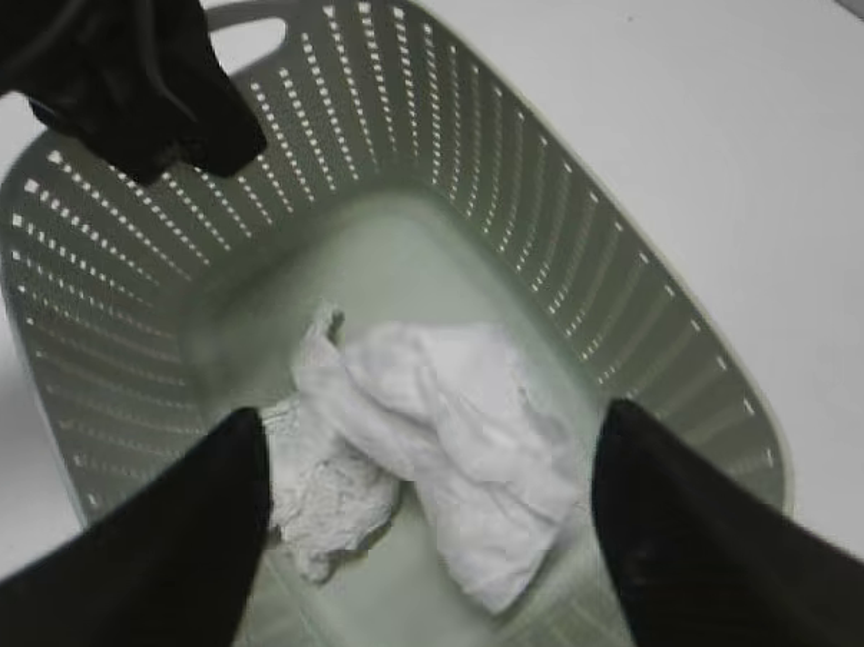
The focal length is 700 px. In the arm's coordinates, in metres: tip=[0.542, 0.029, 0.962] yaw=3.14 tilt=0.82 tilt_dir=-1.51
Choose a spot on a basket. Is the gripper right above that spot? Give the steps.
Basket: pixel (410, 193)
Going straight down, the gripper lands at: (458, 547)
Offset right in the image ≈ -0.018 m
Offset up in the image ≈ 0.160 m
Image right, in the arm's axes = (cos(yaw), sin(yaw)) = (cos(3.14), sin(3.14)) = (-1.000, 0.002)
Image up, in the arm's axes = (-sin(yaw), cos(yaw)) = (-0.002, -1.000)
Move = offset right · image right + offset up · image up = -0.018 · (-1.000, 0.002) + 0.160 · (-0.002, -1.000) = (0.018, -0.160) m
New position = tip + move = (0.542, 0.029) + (0.018, -0.160) = (0.560, -0.131) m
Length of the move = √(0.018² + (-0.160)²) = 0.161 m
Lined up (within 0.02 m)? 0.161 ≥ 0.02, so no
